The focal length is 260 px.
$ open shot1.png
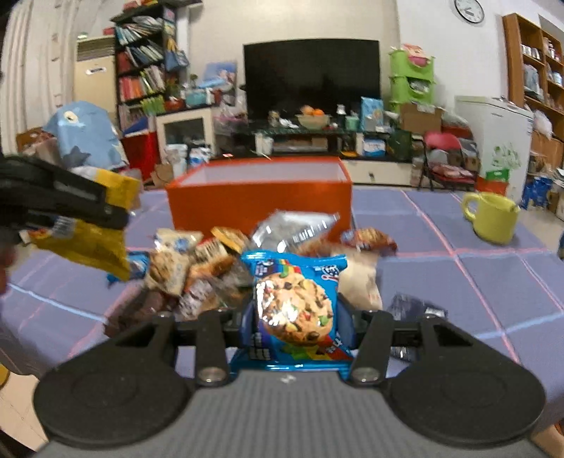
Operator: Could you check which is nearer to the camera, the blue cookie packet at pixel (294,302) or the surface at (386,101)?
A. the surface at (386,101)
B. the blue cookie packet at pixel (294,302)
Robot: B
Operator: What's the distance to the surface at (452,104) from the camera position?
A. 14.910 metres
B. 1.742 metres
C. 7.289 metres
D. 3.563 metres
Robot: B
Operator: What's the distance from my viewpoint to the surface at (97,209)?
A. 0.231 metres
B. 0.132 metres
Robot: B
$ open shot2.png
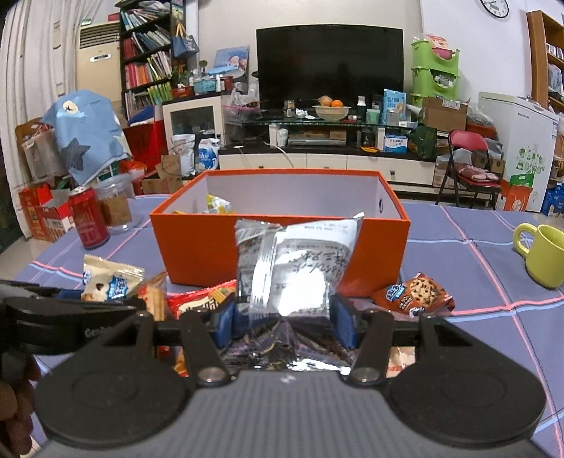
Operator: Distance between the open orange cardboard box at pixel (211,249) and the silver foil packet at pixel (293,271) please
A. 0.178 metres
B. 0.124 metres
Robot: A
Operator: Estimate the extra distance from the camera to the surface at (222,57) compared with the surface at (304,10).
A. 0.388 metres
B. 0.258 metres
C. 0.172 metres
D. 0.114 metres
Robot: B
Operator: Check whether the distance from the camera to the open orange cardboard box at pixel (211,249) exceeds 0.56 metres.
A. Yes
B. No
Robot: B
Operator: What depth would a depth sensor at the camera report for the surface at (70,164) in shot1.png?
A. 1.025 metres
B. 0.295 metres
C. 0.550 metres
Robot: A
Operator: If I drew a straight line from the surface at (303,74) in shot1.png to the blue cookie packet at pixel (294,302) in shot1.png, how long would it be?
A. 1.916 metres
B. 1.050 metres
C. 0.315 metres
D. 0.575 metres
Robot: A
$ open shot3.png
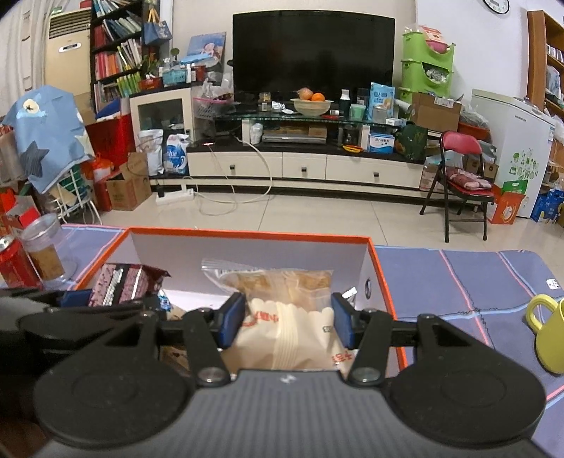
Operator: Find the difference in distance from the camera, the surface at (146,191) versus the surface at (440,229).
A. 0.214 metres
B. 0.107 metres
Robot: A
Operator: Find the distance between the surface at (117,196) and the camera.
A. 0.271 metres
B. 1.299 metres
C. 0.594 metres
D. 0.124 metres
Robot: B
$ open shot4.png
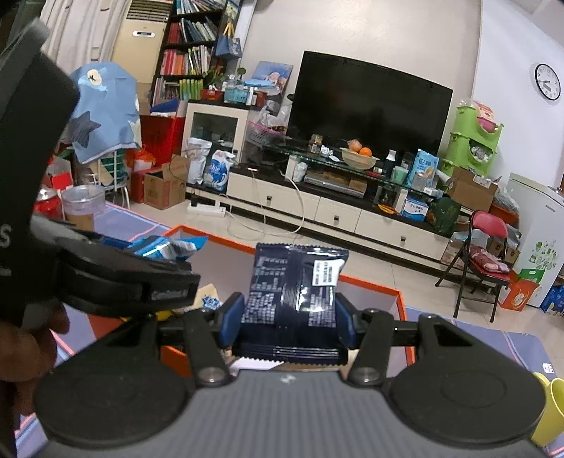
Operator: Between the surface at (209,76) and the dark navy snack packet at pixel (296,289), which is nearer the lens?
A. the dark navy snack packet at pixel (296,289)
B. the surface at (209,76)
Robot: A
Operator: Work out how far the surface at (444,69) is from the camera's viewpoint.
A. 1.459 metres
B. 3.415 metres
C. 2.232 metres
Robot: A
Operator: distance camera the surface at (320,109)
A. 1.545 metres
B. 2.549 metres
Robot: A
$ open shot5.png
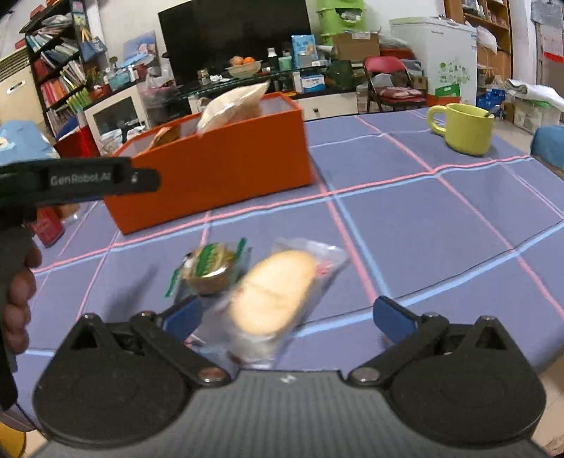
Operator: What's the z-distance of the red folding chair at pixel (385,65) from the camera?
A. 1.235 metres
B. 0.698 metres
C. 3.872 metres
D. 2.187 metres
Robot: A
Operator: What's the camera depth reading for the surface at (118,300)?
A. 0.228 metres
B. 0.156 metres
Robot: A
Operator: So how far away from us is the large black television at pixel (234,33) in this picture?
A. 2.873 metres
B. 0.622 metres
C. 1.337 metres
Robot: C
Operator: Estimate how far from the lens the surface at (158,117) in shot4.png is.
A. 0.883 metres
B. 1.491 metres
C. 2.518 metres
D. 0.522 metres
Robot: B
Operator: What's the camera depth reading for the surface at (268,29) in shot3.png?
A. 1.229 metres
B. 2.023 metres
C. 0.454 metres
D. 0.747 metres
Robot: A
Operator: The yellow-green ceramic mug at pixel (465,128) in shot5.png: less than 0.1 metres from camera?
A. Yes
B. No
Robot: B
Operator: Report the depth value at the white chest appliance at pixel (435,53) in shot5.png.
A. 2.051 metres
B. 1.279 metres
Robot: B
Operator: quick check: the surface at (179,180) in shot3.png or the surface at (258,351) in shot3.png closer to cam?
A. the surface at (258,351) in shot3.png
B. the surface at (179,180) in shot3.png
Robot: A
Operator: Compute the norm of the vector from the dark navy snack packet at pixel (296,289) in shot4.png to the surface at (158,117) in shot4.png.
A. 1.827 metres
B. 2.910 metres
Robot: A
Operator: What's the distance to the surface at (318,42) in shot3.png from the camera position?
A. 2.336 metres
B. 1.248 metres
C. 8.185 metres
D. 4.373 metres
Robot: B
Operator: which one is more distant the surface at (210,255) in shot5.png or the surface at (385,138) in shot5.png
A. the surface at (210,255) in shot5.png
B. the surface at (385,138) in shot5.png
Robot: B
